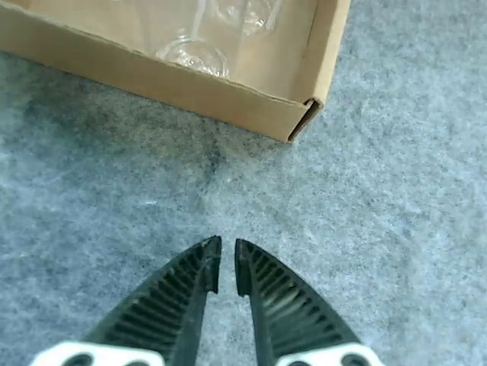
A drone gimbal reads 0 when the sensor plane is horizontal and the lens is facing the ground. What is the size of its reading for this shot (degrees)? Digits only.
19
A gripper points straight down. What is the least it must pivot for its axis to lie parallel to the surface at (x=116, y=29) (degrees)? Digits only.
89
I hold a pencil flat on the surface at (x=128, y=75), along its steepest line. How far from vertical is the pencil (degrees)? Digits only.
6
